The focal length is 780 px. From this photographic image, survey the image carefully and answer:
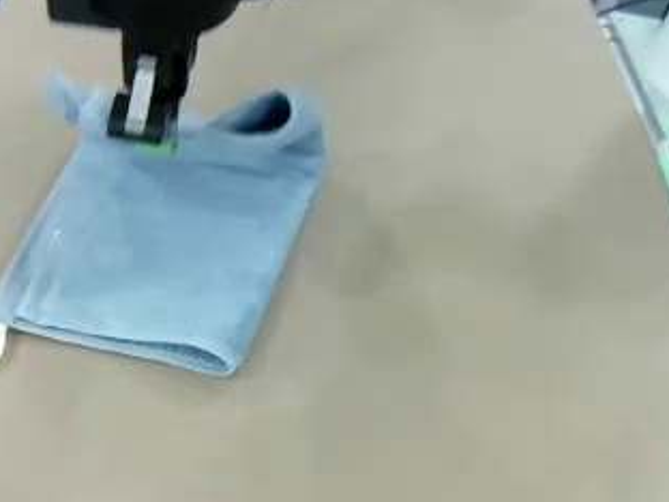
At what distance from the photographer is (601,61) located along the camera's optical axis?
0.71 m

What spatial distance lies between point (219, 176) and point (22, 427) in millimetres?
234

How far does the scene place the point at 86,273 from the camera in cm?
51.5

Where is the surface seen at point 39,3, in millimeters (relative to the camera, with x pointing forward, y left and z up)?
(706, 283, 251)

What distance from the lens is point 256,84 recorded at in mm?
643

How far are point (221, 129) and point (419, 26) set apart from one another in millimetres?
239

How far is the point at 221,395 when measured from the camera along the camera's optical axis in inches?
18.49

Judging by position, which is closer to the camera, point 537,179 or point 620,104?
point 537,179

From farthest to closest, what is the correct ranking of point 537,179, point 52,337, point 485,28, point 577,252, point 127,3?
point 485,28
point 537,179
point 577,252
point 52,337
point 127,3

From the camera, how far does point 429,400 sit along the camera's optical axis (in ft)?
1.58

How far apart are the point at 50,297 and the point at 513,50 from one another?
1.537ft

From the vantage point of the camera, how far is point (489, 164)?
61.1 cm

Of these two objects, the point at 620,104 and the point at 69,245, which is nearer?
the point at 69,245

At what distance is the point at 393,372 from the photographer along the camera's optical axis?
49.0 centimetres

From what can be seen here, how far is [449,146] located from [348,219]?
4.57 inches

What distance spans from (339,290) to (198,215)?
4.59 inches

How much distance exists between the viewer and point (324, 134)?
1.959 ft

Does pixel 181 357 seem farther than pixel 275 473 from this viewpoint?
Yes

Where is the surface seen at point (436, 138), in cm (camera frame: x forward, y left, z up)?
(62.2, -8.2, 9.1)

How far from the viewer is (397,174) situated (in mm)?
594

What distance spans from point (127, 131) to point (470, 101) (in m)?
0.36

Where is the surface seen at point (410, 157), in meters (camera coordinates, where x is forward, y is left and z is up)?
(0.607, -0.060, 0.073)

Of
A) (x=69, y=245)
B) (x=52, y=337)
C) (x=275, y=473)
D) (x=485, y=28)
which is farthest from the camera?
(x=485, y=28)
